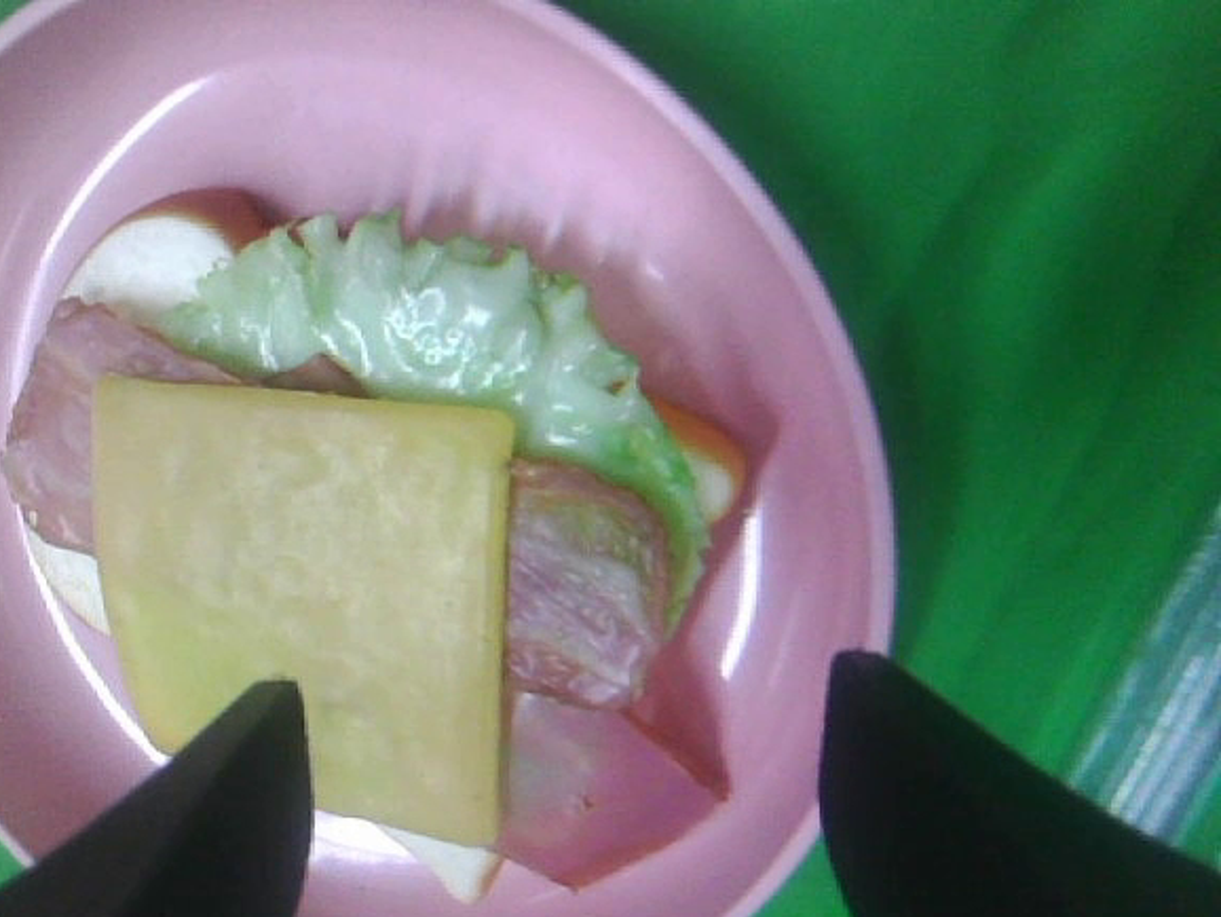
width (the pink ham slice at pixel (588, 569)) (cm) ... 2.8
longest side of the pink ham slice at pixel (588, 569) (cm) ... 4.3
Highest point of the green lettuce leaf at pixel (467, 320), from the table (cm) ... 2.8
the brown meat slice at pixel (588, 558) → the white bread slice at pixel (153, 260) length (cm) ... 9.7
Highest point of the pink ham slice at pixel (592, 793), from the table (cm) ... 2.9
